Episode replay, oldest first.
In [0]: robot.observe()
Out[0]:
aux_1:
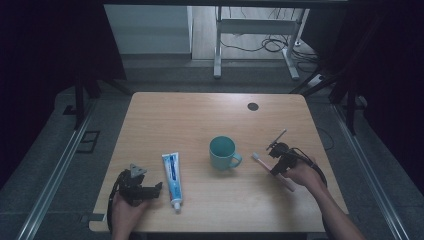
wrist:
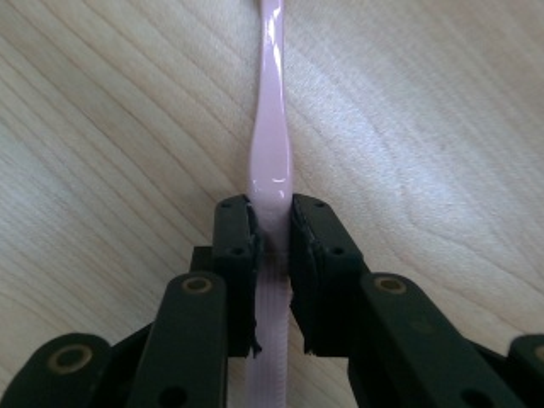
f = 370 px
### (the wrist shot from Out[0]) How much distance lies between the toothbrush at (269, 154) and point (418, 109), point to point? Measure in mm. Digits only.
52

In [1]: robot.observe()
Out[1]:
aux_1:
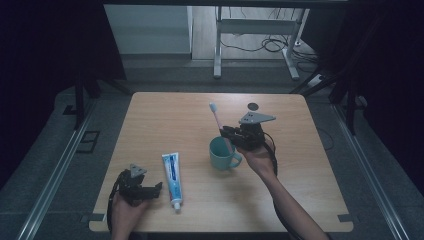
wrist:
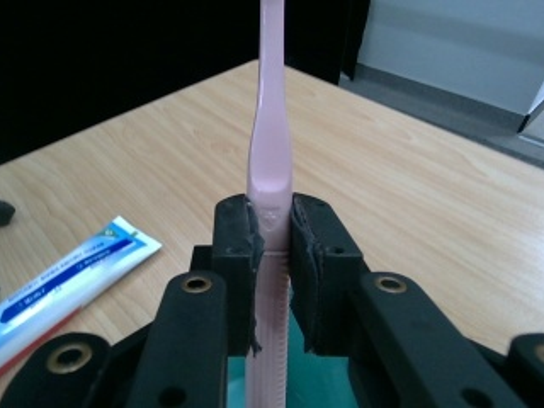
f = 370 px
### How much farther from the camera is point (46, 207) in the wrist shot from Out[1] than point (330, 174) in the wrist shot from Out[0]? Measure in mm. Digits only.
237

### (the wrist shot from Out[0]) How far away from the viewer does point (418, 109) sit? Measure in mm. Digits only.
114

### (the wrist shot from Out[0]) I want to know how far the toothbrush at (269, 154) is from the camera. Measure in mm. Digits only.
93

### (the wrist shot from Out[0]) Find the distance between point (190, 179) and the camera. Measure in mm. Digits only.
115

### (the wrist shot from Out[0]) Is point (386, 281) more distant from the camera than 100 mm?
no

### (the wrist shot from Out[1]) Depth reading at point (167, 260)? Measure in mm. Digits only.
304

